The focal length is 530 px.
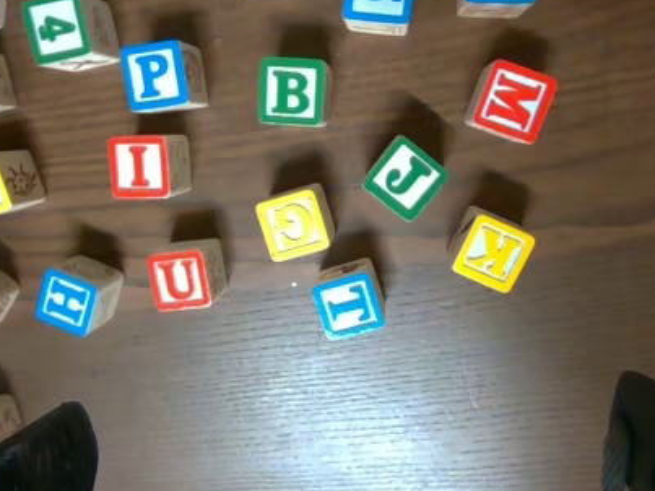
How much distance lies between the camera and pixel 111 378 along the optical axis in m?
0.323

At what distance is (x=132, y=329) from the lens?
1.030 feet

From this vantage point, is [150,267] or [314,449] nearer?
[150,267]

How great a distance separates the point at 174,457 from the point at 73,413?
0.263 m

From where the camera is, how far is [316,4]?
0.263 m

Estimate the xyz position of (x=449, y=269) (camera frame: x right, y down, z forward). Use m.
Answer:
(0.066, 0.013, 0.284)

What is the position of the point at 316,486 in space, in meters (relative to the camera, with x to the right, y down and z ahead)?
(-0.007, 0.147, 0.322)

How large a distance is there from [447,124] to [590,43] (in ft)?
0.255

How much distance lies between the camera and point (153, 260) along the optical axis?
270mm

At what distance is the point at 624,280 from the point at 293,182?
183 millimetres

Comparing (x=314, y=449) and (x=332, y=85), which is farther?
(x=314, y=449)

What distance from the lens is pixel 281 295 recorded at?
298 millimetres

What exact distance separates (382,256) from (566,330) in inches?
4.23

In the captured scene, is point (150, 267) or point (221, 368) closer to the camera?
point (150, 267)

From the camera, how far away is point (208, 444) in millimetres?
325

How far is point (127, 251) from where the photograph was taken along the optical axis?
11.95 inches

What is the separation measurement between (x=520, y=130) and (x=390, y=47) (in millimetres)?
78

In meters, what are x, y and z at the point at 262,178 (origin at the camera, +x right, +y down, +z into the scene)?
(-0.035, -0.036, 0.285)

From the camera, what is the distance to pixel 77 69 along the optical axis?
27.8 cm

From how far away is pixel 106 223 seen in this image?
0.301 meters

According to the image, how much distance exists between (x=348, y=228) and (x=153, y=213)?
0.110 meters
